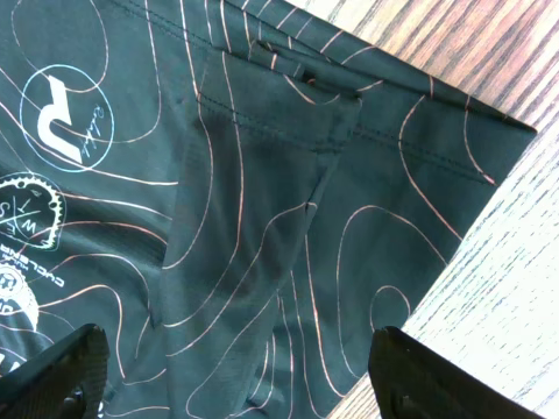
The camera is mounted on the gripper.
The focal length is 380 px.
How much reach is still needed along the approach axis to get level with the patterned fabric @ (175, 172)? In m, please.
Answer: 0.079 metres ahead.
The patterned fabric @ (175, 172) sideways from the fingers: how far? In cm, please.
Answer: Should be 2.7 centimetres to the left.
